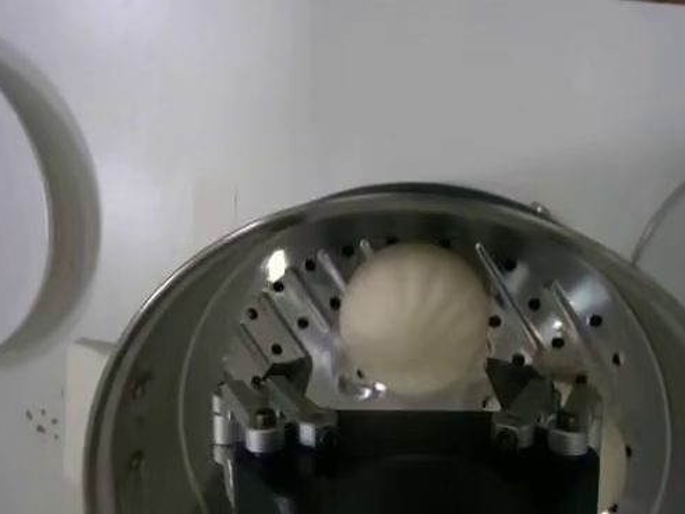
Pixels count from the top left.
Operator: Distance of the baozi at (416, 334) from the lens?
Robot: Close to 20.5 cm.
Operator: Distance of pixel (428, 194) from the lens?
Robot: Close to 17.3 cm.
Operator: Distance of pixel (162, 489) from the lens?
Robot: Close to 26.2 cm.
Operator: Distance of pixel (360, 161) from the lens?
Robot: Close to 38.4 cm.
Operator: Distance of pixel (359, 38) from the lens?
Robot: Close to 36.7 cm.
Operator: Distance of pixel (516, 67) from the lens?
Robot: Close to 34.7 cm.
